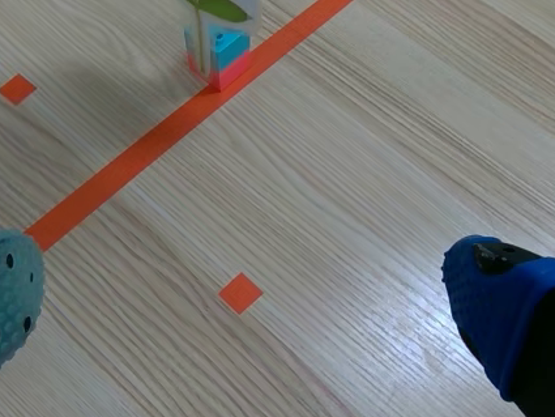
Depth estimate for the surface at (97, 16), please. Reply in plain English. About 404 millimeters.
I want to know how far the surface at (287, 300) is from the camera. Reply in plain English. I'd say 310 millimeters.
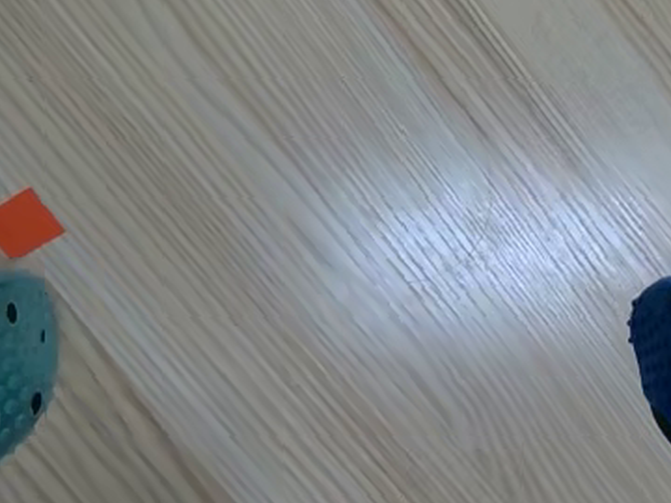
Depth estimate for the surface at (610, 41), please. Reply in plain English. About 312 millimeters.
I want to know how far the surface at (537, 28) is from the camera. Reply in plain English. I'd say 306 millimeters.
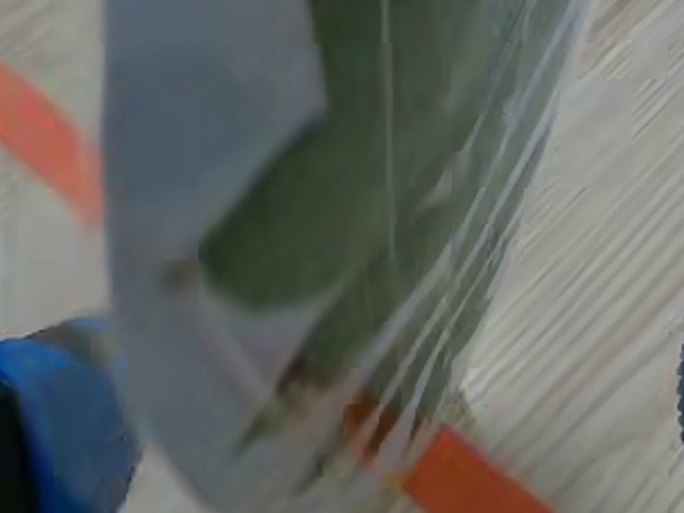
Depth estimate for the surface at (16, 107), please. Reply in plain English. About 279 millimeters.
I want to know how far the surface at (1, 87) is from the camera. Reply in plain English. I'd say 284 millimeters.
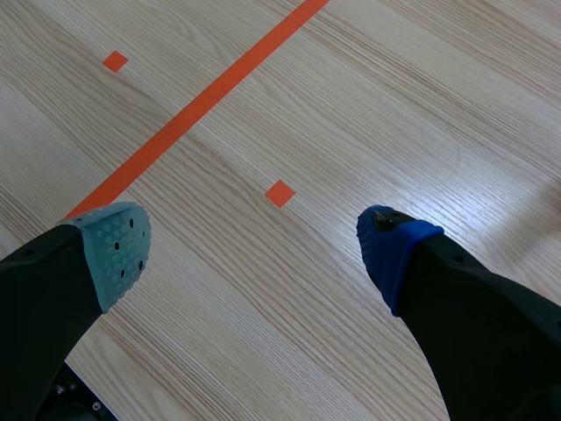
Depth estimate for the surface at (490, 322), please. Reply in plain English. About 71 millimeters.
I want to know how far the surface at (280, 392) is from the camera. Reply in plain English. I'd say 253 millimeters.
